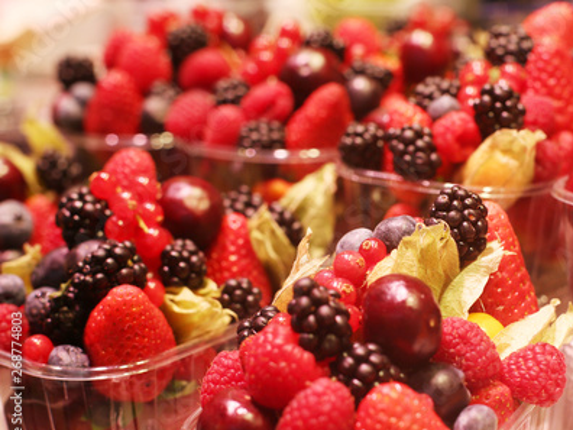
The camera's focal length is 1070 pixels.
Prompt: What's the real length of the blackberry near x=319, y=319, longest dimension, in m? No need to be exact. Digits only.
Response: 0.02

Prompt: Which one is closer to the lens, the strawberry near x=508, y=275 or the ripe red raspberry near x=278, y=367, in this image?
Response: ripe red raspberry

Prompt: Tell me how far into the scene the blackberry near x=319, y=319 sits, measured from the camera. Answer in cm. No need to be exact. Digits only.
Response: 30

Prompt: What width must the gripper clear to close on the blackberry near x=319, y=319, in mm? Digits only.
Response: 16

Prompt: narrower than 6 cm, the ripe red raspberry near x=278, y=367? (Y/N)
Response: Y

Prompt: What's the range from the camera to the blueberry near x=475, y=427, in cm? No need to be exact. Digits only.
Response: 30

